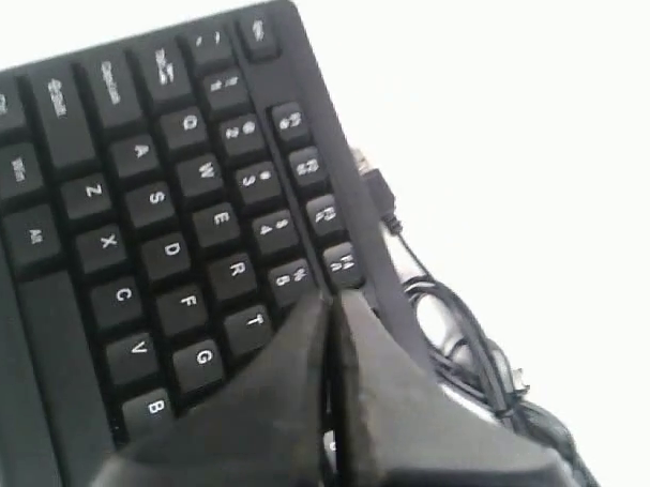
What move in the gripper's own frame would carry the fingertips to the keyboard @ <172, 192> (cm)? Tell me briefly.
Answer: Roughly 5.5 cm left, 1.3 cm up and 8.0 cm forward.
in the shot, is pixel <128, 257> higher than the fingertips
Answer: Yes.
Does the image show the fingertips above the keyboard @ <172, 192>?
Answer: No.
